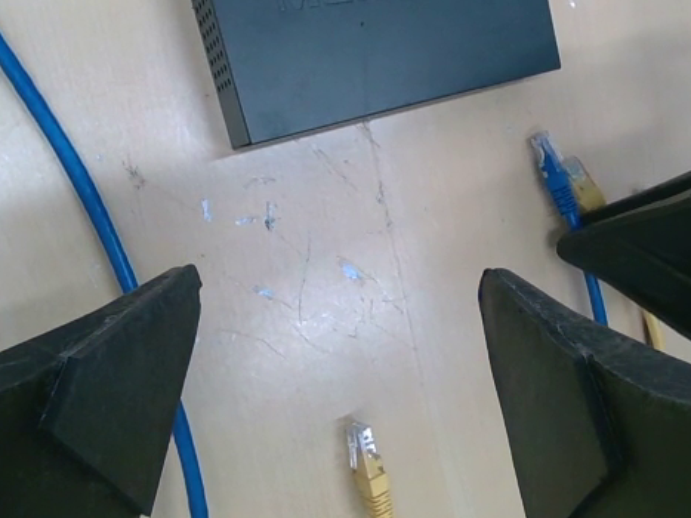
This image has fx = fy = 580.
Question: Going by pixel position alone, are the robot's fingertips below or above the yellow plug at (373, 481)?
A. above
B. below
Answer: A.

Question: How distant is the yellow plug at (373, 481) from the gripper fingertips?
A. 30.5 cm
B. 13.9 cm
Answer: B.

